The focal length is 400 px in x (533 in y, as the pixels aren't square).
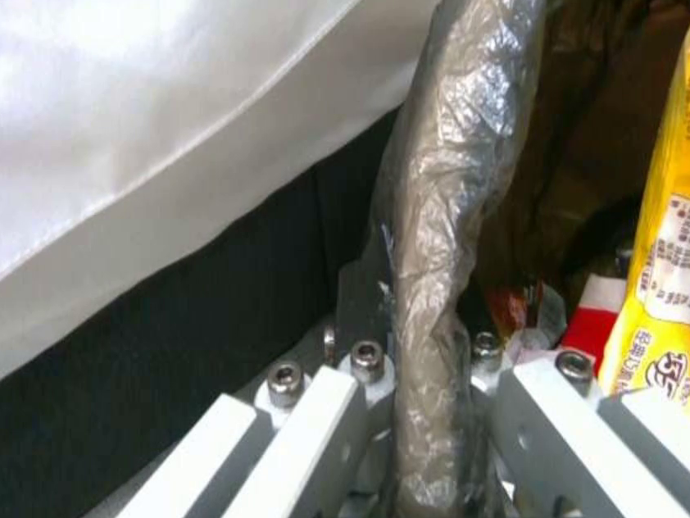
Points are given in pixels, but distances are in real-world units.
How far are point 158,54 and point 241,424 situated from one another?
7.1cm

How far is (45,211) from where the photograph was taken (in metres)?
0.110

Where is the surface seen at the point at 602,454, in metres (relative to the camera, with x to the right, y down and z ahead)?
(0.042, 0.024, 0.064)

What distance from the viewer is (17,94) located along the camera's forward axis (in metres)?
0.089

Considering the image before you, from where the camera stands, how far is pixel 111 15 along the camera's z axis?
89 mm

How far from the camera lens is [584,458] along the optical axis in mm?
63

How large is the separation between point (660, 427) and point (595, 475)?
0.76 inches

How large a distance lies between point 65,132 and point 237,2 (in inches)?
1.95

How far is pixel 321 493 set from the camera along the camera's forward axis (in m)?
0.070

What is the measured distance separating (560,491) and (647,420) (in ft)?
0.061

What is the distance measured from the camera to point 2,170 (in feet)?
0.319

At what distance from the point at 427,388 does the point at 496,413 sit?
1.9 cm

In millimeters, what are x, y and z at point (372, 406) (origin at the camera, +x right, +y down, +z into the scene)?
(6, 24, 88)

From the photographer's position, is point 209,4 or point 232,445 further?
point 209,4

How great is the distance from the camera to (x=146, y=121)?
0.348 feet

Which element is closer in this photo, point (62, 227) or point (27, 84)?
point (27, 84)

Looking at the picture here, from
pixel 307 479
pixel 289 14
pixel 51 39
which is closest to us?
pixel 307 479

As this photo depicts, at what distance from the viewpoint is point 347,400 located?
0.077m

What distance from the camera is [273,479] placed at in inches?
2.51

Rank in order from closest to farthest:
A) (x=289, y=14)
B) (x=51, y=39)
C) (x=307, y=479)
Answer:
(x=307, y=479) < (x=51, y=39) < (x=289, y=14)

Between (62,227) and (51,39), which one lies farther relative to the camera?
(62,227)

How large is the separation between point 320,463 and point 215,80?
3.23 inches

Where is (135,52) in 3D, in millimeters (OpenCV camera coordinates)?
(-50, -37, 95)
